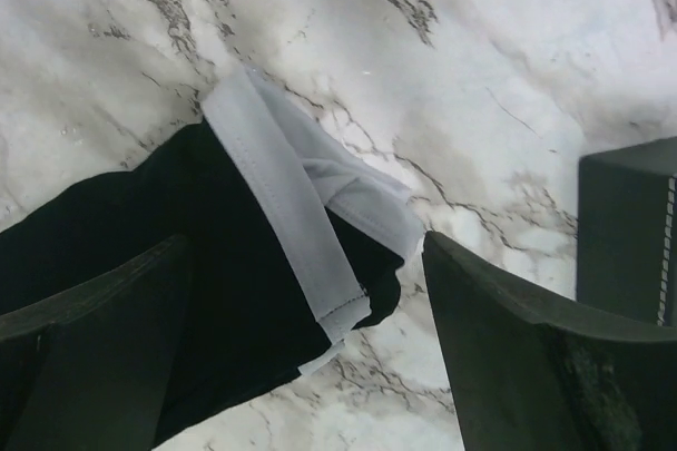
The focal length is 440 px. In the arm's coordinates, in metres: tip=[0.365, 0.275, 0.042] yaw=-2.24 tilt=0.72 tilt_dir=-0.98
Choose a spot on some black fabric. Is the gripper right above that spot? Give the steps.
Black fabric: pixel (249, 331)
Where the gripper would land: (305, 243)
Gap right in the image ≈ -0.019 m
Gap up in the image ≈ -0.032 m
Image right, in the arm's axes = (cos(yaw), sin(yaw)) = (cos(-2.24), sin(-2.24)) = (-0.620, -0.784)
Image up, in the arm's axes = (-sin(yaw), cos(yaw)) = (0.784, -0.620)
Move = gap right × image right + gap up × image up = -0.019 × (-0.620, -0.784) + (-0.032) × (0.784, -0.620) = (-0.013, 0.035) m
Goal = tip + move = (0.365, 0.275) + (-0.013, 0.035) = (0.352, 0.310) m
Length of the move = √((-0.013)² + 0.035²) = 0.037 m
Lined up (within 0.02 m)? 0.037 ≥ 0.02, so no
